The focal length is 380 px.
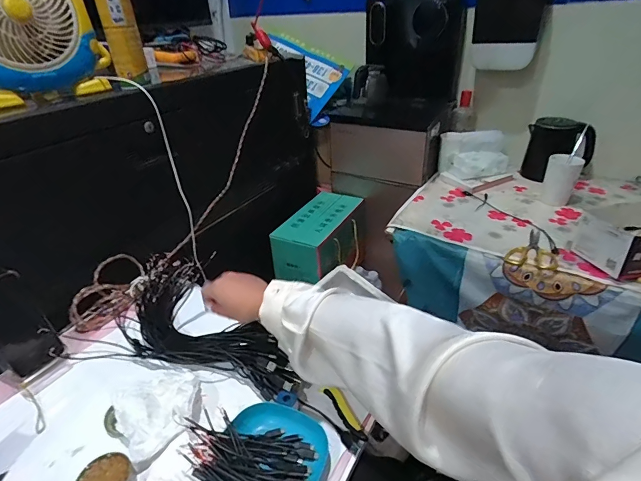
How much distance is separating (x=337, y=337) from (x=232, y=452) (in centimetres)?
20.5

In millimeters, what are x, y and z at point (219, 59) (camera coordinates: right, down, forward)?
(-298, -536, 1121)

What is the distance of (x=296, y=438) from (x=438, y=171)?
36.52 inches

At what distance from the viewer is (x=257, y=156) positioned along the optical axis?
1149 millimetres

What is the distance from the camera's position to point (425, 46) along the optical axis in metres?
1.092

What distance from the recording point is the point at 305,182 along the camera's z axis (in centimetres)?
125.8

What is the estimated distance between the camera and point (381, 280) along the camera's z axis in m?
1.349

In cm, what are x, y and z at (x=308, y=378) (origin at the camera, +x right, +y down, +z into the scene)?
(-1.7, 18.5, 50.7)

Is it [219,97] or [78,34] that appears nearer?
[78,34]

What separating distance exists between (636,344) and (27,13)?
128.6 centimetres

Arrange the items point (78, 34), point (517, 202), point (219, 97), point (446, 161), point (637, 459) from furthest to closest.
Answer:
point (446, 161) > point (517, 202) > point (219, 97) > point (78, 34) > point (637, 459)

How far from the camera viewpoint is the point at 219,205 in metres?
1.092

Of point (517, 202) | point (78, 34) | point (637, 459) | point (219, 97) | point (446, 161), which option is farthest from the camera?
point (446, 161)

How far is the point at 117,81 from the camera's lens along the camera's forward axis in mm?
786

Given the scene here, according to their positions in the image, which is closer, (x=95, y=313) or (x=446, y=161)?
(x=95, y=313)

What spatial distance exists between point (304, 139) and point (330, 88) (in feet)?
0.742

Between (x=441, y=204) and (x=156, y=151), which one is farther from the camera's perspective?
(x=441, y=204)

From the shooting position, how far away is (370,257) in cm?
134.6

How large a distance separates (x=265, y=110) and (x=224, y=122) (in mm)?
196

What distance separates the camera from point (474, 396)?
0.953ft

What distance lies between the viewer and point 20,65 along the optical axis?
67.1cm

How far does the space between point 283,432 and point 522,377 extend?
0.356 m

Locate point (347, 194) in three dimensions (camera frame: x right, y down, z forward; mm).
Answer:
(91, -158, 1290)
